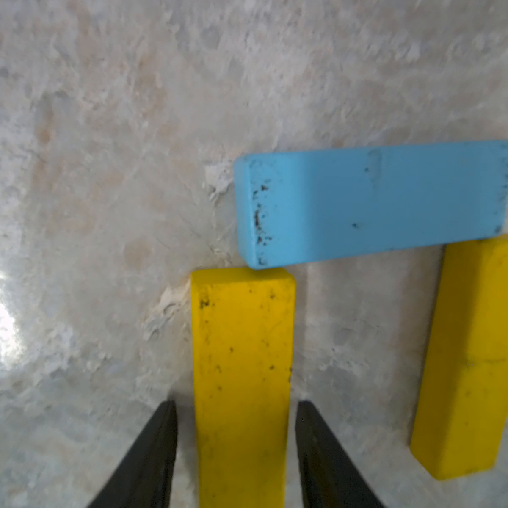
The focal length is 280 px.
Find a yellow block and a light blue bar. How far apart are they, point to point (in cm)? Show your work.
Yellow block: pixel (492, 274), depth ≈ 9.7 cm
Light blue bar: pixel (351, 202), depth ≈ 8.1 cm
Difference in the image plane ≈ 5.8 cm
Depth difference = 9.7 − 8.1 = 1.6 cm
Straight-line distance = √(difference in the image plane² + depth difference²) = √(5.8² + 1.6²) = 6.0 cm
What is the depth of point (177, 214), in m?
0.09
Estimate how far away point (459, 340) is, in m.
0.10
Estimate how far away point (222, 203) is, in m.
0.09
